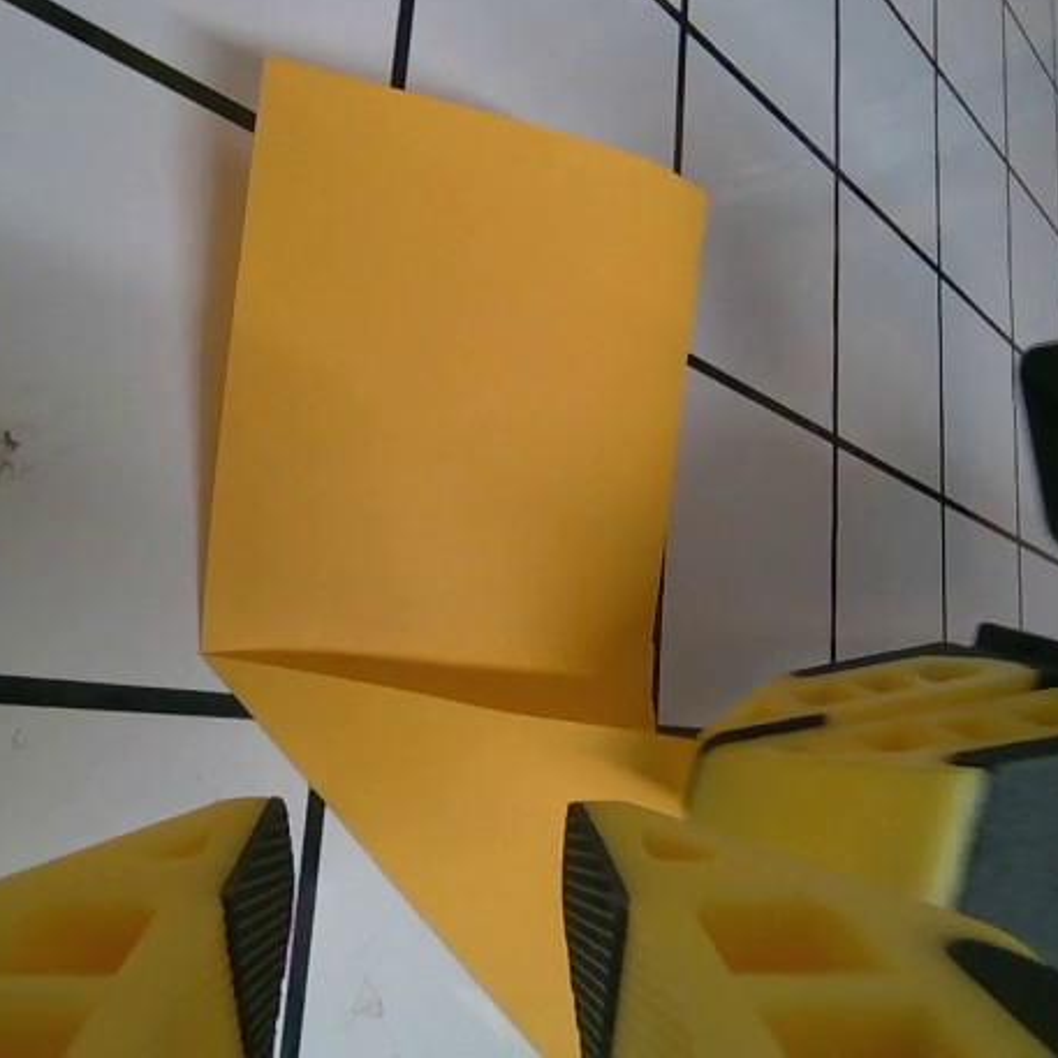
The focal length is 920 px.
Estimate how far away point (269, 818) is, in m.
0.089
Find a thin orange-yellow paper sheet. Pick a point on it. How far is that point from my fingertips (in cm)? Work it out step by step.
Where the fingertips would meet: pixel (428, 841), depth: about 9.4 cm
Thin orange-yellow paper sheet: pixel (457, 339), depth: about 17.4 cm
Ahead = object depth - fingertip depth = 17.4 - 9.4 = 8.0 cm
Right of the fingertips: about 0.7 cm
Down from the fingertips: about -6.6 cm
Total distance = sqrt(ahead^2 + right^2 + down^2) = sqrt(8.0^2 + 0.7^2 + (-6.6)^2) = 10.4 cm
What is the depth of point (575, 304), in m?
0.187
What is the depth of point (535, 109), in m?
0.214
